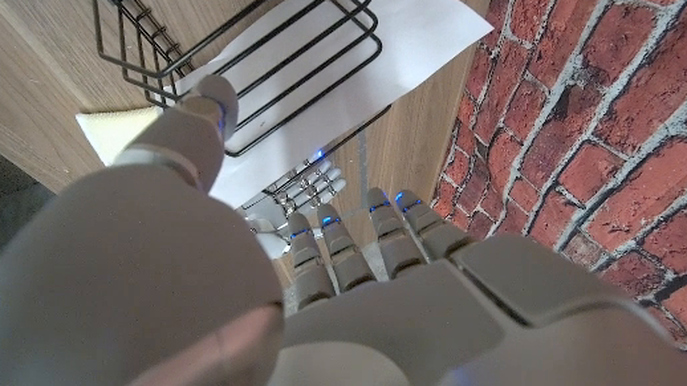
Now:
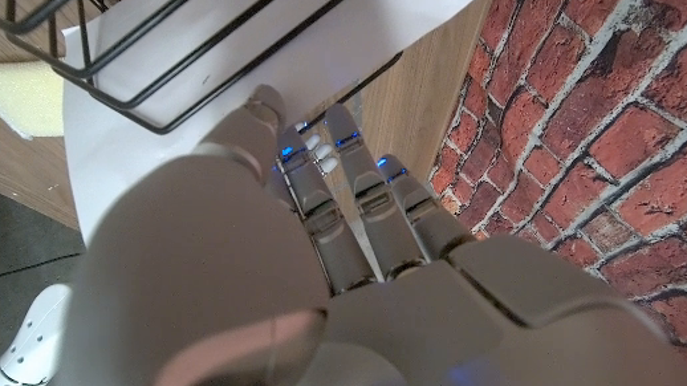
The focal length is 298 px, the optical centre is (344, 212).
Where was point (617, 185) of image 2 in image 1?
[584, 208]
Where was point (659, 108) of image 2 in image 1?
[606, 144]
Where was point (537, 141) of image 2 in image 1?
[517, 173]
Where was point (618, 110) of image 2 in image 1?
[576, 147]
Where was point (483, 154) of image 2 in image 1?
[475, 186]
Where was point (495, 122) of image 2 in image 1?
[483, 158]
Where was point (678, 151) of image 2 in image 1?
[625, 179]
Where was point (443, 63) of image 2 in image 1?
[435, 109]
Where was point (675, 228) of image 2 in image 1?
[633, 244]
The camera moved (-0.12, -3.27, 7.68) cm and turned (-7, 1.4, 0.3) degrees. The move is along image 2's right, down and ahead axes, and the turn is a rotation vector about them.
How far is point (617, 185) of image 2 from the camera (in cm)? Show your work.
In image 1: (584, 208)
Lens distortion: small
Without the rotation = (584, 208) rotated by (7, -1.4, -0.3) degrees = (574, 171)
Shift in x = 574 − 617 = -43 px
Pixels from centre = 574 − 344 = 230 px
Depth = (focal length × move right − pixels from centre × move ahead) / shift = (298 × (-0.12) − 230 × 7.68) / (-43) = (-35.76 − 1766.4) / (-43) = -1802.16 / (-43) = 41.9 cm
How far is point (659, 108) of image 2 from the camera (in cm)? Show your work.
In image 1: (606, 144)
Lens distortion: small, but non-square pixels can throw off triangulation
Depth by eye ≈ 35.0 cm
